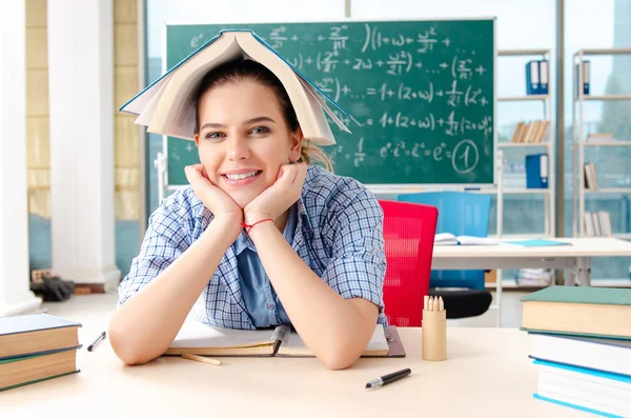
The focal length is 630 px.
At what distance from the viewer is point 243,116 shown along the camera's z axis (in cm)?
119

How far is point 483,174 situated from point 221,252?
342 centimetres

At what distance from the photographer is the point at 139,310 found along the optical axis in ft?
3.60

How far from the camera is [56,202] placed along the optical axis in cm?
542

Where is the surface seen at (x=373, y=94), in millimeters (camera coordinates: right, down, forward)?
(412, -809, 4426)

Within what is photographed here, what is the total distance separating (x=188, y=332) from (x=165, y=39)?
3503mm

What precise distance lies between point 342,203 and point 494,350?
17.2 inches

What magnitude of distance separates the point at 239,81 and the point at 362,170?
10.6 feet

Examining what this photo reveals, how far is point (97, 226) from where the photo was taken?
5434mm

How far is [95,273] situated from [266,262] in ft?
15.4

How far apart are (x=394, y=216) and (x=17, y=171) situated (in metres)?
3.30

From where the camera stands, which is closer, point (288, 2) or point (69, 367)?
point (69, 367)

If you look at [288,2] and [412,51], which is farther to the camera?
[288,2]

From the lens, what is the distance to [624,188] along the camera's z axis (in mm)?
5539

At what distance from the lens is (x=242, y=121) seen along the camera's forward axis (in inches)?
46.8

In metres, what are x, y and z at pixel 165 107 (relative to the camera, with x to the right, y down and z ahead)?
(-0.27, -0.18, 1.14)

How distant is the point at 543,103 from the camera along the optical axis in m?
5.68

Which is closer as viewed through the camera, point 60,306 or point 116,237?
point 60,306

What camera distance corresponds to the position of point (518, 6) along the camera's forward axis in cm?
568

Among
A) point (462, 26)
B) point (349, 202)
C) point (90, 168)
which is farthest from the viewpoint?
point (90, 168)

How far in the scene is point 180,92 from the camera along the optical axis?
1.16m

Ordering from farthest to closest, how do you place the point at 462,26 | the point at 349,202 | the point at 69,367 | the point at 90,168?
the point at 90,168 → the point at 462,26 → the point at 349,202 → the point at 69,367

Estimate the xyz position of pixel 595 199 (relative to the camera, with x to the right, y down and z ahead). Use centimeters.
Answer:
(256, -9, 573)
